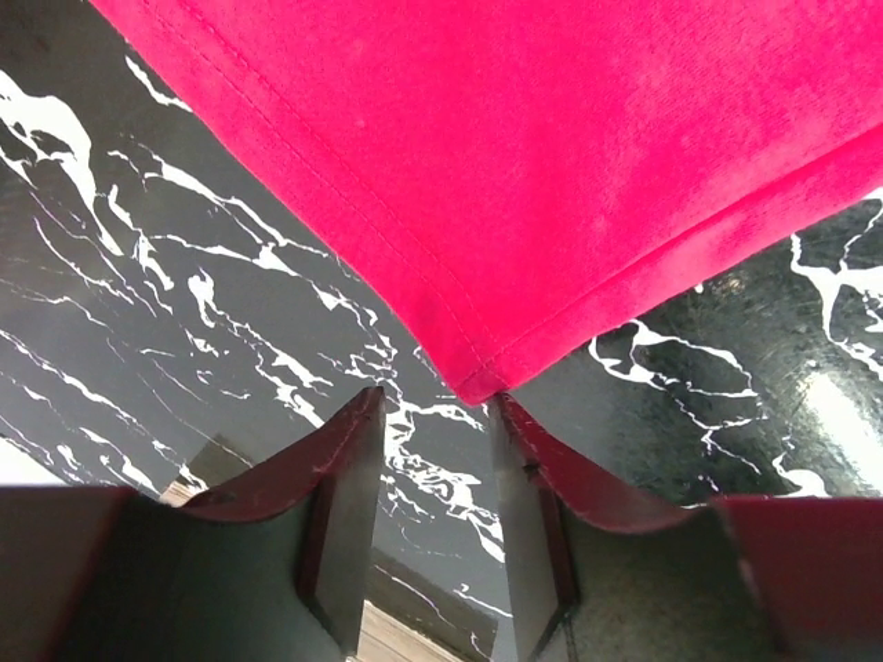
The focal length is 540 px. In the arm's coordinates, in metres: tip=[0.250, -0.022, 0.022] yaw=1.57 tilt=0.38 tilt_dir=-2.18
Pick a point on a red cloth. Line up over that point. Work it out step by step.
Red cloth: pixel (531, 168)
Going straight down, the gripper lands at: (452, 372)
Error right in the picture ~ 0.018 m
Error up in the picture ~ 0.066 m
Picture right, in the arm's axes = (cos(yaw), sin(yaw)) = (cos(1.57), sin(1.57)) = (0.001, 1.000)
Picture up, in the arm's axes = (-sin(yaw), cos(yaw)) = (-1.000, 0.001)
Move = error right * picture right + error up * picture up = 0.018 * (0.001, 1.000) + 0.066 * (-1.000, 0.001) = (-0.066, 0.018) m
Target = tip + move = (0.250, -0.022) + (-0.066, 0.018) = (0.184, -0.004) m
Distance to move = sqrt((-0.066)**2 + 0.018**2) = 0.068 m
Lined up before moving (within 0.02 m)? 0.068 >= 0.02, so no
